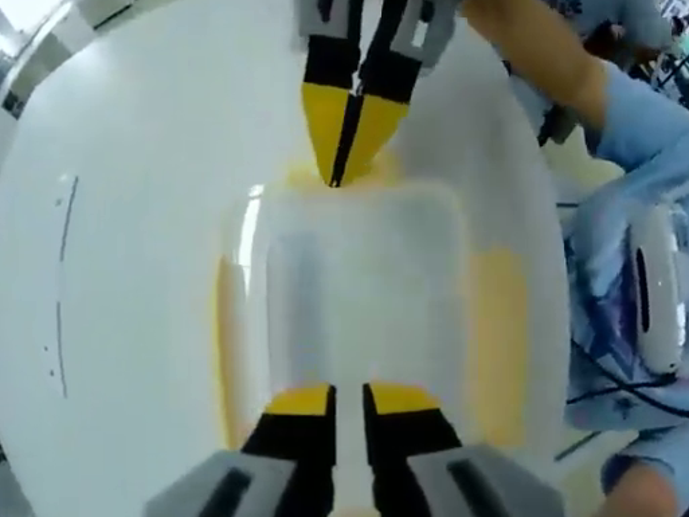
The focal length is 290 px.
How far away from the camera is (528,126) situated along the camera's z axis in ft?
0.772

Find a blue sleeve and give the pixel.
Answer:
[661, 173]

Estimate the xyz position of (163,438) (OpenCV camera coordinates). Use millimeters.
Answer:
(-171, 171, 185)

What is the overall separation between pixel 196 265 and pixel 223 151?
108 millimetres

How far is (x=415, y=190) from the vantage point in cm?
22.2

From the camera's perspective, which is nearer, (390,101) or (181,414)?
(390,101)

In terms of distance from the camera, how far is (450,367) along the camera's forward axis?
0.645 feet

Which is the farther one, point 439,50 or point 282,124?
point 282,124

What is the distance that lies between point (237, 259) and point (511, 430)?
27.9 centimetres

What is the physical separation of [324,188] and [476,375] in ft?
0.638

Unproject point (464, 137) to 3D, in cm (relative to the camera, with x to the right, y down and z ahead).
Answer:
(11.2, -11.3, 23.1)

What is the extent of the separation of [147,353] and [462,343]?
10.67 inches

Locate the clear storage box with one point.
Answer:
[359, 274]

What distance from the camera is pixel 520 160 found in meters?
0.227

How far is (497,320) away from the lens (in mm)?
202

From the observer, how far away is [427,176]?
22.4cm

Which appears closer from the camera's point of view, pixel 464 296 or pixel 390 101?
pixel 390 101

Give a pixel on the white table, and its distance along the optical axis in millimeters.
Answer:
[110, 241], 220 millimeters

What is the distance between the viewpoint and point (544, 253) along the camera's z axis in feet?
0.692

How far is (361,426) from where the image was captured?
19.0 centimetres
